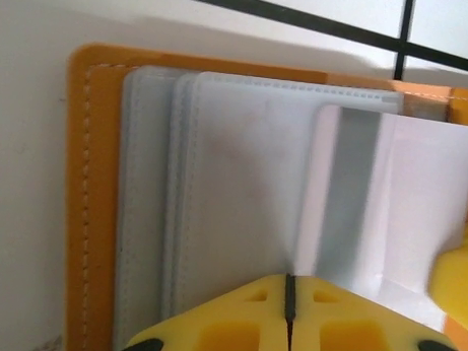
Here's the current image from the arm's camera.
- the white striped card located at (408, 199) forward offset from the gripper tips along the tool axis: 22 millimeters
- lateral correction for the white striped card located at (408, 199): Right
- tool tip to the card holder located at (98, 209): 47 millimeters
